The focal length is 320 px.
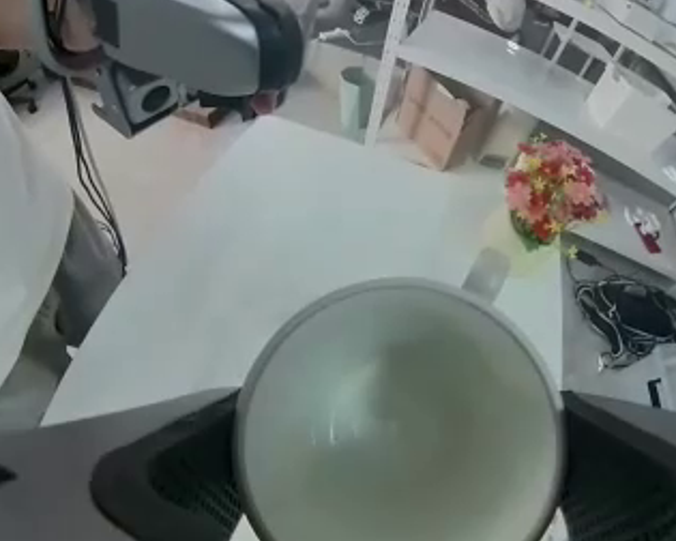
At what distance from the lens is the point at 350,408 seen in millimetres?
75

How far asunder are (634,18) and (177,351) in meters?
1.434

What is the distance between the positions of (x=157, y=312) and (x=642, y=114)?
1558mm

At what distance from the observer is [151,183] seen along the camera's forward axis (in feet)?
4.966

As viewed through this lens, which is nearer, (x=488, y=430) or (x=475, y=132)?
(x=488, y=430)

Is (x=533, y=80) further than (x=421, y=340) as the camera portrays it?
Yes

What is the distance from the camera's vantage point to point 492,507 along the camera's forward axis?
60mm

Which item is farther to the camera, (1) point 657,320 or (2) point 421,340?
(1) point 657,320

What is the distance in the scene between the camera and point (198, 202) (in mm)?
483

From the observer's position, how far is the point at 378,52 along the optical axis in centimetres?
166.9

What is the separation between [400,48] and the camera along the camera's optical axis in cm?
102.1

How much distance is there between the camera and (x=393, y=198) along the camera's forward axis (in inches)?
20.35

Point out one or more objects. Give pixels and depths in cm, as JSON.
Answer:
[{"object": "cup", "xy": [398, 443], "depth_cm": 7.3}]

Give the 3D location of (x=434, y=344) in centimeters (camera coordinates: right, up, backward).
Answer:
(2.2, -1.7, -7.2)

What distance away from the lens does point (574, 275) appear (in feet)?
4.411

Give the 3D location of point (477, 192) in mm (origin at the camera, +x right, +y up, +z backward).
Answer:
(251, 142, -541)

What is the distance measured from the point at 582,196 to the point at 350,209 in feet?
1.078

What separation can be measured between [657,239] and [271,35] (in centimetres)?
207.0
